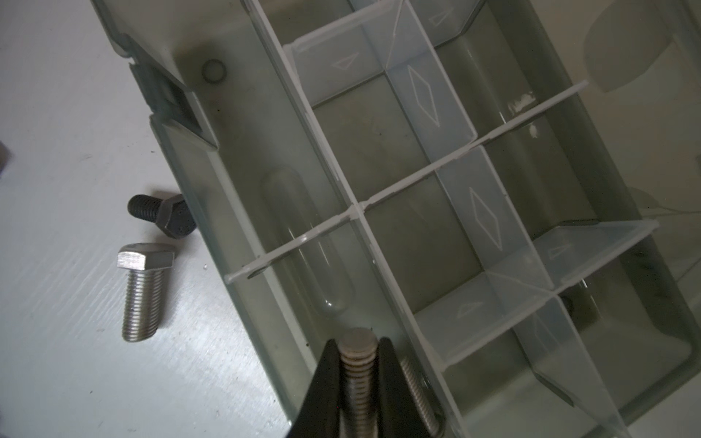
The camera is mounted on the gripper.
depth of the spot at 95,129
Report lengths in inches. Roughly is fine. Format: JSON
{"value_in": 6}
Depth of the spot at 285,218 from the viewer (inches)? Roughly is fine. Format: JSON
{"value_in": 6}
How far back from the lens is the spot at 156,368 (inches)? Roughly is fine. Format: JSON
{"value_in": 6}
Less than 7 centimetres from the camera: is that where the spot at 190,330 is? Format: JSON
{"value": false}
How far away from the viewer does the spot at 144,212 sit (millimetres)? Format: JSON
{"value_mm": 142}
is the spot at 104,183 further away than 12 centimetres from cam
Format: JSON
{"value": true}
